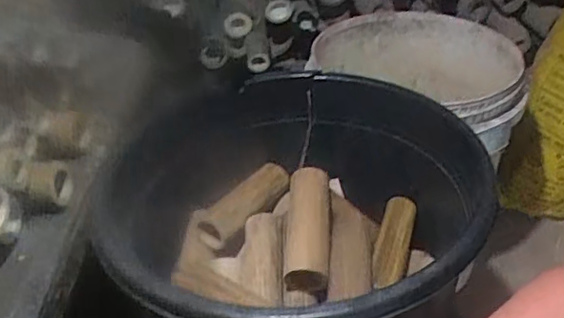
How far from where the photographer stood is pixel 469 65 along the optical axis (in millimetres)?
1143

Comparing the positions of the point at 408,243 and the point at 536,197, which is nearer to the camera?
the point at 408,243

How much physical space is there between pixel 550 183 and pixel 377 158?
54.0cm

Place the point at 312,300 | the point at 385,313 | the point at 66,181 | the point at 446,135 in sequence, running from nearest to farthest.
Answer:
the point at 385,313 → the point at 66,181 → the point at 312,300 → the point at 446,135

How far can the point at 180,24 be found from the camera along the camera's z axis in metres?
1.104

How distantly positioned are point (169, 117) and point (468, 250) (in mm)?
514

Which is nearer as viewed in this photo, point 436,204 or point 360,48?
point 436,204

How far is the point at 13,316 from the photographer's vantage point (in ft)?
1.876

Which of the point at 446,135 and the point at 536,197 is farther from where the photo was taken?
the point at 536,197

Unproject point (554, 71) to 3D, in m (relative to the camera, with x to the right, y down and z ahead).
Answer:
(0.587, -0.188, 1.167)

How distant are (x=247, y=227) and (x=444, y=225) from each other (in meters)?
0.340

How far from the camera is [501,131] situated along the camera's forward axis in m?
0.888

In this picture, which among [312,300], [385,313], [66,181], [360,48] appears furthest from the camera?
[360,48]

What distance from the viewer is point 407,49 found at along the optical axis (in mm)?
1154

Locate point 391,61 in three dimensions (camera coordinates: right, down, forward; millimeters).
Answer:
(230, -203, 1163)

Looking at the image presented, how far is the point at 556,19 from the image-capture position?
1.230 meters

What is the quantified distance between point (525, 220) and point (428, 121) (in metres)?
0.589

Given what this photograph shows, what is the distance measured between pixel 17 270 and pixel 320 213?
0.381 metres

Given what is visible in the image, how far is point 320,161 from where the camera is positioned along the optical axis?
0.997 m

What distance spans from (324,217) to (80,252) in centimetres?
32.7

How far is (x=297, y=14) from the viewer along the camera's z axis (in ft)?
4.305

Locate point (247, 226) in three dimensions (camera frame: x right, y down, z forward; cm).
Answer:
(-4.7, 9.6, 82.1)

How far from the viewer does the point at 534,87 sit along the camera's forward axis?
1199 mm
